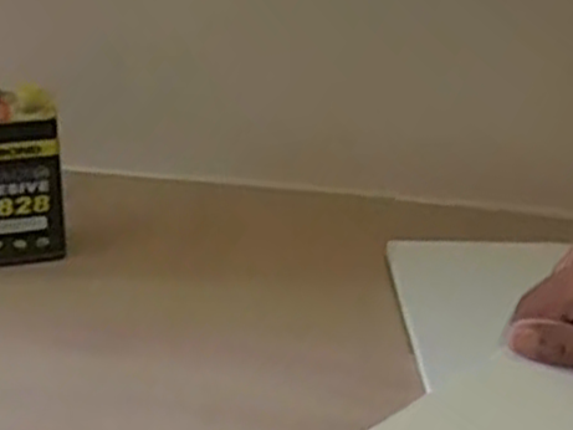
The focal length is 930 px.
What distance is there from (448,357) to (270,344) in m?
0.25

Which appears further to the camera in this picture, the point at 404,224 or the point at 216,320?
the point at 404,224

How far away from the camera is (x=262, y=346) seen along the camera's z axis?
1.32m

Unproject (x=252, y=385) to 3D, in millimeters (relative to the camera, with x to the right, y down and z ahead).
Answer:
(-46, 236, 1285)

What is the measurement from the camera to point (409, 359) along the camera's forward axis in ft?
4.23

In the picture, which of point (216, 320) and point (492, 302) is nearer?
point (492, 302)

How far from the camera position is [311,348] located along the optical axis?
1.31 meters

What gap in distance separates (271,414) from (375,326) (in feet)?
0.64

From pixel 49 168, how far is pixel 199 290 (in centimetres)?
28.4

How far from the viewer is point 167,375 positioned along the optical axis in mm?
1291

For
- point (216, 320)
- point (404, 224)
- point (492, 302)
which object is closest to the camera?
point (492, 302)

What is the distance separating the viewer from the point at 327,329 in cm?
132.6

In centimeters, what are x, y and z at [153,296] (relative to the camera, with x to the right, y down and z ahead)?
(-20.3, 12.5, 143.2)

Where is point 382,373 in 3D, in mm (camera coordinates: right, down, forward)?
(134, 222, 1291)

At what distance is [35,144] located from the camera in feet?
4.48

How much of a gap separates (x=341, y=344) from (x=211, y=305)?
21.3cm

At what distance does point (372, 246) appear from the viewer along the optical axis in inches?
57.80

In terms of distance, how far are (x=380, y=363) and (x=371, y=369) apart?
0.65 inches

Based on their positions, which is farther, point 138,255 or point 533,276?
point 138,255

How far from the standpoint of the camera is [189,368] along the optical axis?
1.30m

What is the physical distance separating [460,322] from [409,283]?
0.398ft

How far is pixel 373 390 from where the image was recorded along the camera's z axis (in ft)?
4.20

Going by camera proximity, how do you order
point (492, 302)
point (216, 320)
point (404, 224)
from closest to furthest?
1. point (492, 302)
2. point (216, 320)
3. point (404, 224)
